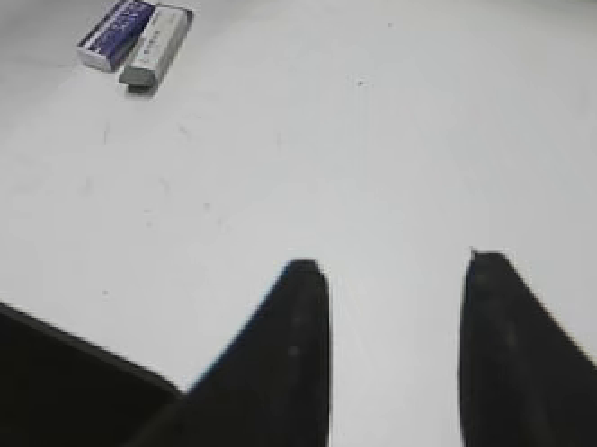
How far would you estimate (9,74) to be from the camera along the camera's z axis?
473 millimetres

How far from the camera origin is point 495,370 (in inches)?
3.65

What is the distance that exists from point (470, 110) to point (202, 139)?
0.131 meters

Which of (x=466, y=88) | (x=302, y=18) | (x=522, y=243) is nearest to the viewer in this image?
(x=522, y=243)

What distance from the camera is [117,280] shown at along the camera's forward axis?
0.397 metres

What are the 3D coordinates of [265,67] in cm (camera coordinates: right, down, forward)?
(-1.7, -8.1, 45.6)

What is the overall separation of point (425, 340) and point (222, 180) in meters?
0.125

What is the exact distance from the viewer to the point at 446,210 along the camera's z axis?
0.394 meters

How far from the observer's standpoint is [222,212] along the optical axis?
409mm

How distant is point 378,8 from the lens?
471 millimetres

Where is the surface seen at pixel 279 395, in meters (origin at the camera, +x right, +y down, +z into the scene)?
(-0.002, 0.016, 0.086)

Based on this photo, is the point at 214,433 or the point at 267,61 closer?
the point at 214,433

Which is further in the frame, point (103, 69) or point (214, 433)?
point (103, 69)

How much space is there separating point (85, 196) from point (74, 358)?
7.8cm

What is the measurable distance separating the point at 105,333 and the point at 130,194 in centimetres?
6.9

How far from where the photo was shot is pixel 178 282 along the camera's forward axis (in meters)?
0.392

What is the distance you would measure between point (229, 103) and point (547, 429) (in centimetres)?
38.0

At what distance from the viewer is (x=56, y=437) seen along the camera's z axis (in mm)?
1146

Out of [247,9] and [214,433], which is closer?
[214,433]

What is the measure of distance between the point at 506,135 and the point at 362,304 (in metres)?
0.112

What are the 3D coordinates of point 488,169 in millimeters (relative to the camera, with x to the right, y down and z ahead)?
(88, -25, 403)

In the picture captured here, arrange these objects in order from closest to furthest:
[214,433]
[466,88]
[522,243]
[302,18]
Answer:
[214,433] < [522,243] < [466,88] < [302,18]

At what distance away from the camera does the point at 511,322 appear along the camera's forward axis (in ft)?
0.318
